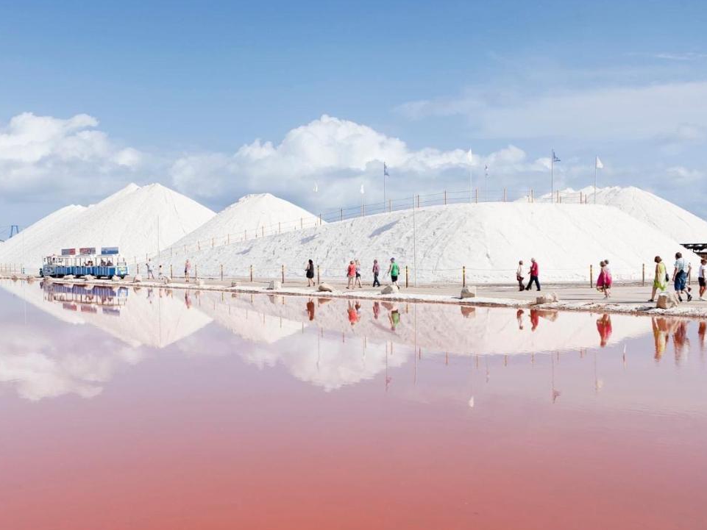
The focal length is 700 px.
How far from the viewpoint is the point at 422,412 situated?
9.59 meters

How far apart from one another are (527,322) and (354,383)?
1012 cm

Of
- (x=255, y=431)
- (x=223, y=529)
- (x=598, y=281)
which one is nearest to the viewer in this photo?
(x=223, y=529)

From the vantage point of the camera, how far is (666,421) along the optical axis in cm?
896

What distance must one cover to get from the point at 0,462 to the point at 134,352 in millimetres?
8314

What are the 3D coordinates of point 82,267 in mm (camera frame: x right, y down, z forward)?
(-24676, 205, 62833)

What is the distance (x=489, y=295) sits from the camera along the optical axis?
3124 cm

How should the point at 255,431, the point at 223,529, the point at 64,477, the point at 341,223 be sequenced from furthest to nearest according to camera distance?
the point at 341,223 > the point at 255,431 > the point at 64,477 > the point at 223,529

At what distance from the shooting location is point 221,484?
673 centimetres

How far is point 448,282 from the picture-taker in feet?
146

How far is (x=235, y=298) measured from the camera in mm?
33244

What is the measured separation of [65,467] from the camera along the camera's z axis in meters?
7.21

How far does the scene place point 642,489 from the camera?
656 centimetres

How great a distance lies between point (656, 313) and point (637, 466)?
53.3ft

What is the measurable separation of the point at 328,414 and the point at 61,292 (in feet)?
124

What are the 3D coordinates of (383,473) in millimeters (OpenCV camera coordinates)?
(304, 2117, 7069)

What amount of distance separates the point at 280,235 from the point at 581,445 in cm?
5943

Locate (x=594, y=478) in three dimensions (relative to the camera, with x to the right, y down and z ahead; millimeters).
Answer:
(2336, 2076, 6871)

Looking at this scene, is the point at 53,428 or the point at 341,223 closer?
the point at 53,428

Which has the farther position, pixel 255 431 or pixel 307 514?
pixel 255 431

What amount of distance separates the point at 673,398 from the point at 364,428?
4.76m

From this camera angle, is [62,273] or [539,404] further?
[62,273]

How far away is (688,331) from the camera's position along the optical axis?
59.4 feet
